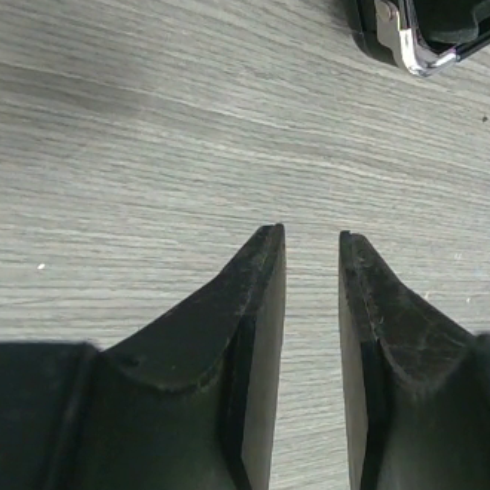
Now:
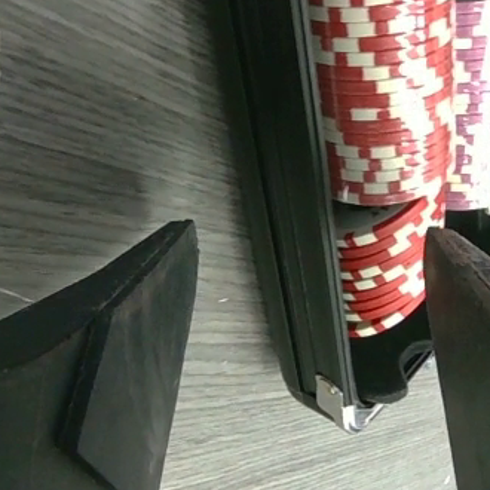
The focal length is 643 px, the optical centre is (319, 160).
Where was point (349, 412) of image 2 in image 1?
[408, 38]
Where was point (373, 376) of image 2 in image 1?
[439, 18]
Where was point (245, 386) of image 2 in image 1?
[311, 34]
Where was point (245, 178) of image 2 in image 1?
out of view
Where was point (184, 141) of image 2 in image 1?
out of view
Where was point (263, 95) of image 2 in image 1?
out of view
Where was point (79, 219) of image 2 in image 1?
out of view
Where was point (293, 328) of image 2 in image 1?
out of view
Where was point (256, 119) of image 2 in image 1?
out of view
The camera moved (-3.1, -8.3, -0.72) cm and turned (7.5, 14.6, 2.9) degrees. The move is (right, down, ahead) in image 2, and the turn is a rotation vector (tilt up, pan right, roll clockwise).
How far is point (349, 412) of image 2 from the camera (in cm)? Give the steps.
In image 1: (408, 38)
Lens distortion: small
With the camera's turn undone = (408, 38) rotated by (-7.5, -14.6, -2.9) degrees = (239, 124)
Shift in y = 124 - 412 = -288 px
Pixels from centre = 124 - 160 = -36 px
Depth = (focal length * move down - pixels from centre * move ahead) / shift = (643 * (-8.3) - (-36) * (-0.72)) / (-288) = (-5336.9 - 25.92) / (-288) = -5362.82 / (-288) = 18.6 cm
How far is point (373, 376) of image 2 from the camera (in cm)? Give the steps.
In image 1: (439, 18)
Lens distortion: small
With the camera's turn undone = (439, 18) rotated by (-7.5, -14.6, -2.9) degrees = (268, 104)
Shift in y = 104 - 376 = -272 px
Pixels from centre = 104 - 160 = -56 px
Depth = (focal length * move down - pixels from centre * move ahead) / shift = (643 * (-8.3) - (-56) * (-0.72)) / (-272) = (-5336.9 - 40.32) / (-272) = -5377.22 / (-272) = 19.8 cm
